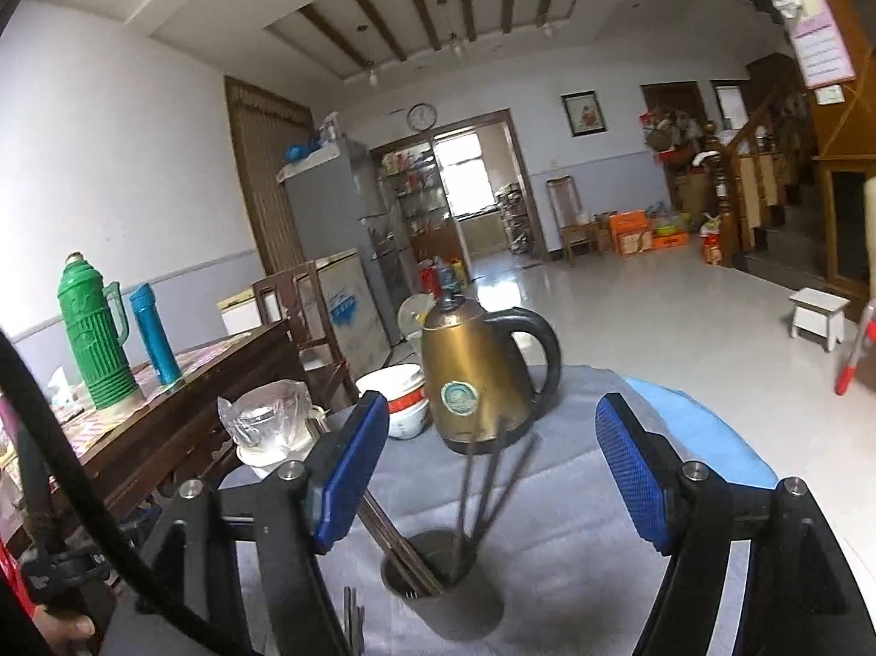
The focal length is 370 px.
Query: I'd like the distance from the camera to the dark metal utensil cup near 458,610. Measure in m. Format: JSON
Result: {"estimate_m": 0.202}
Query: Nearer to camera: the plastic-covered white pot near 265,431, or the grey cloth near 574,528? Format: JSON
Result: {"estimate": "grey cloth"}
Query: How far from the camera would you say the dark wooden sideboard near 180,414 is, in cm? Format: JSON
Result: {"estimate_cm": 49.6}
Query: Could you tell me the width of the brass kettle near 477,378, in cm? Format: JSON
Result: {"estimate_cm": 19.6}
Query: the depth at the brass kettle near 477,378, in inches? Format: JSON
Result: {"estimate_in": 19.1}
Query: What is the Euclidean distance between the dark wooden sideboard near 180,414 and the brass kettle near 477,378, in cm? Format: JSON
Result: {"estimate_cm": 58.1}
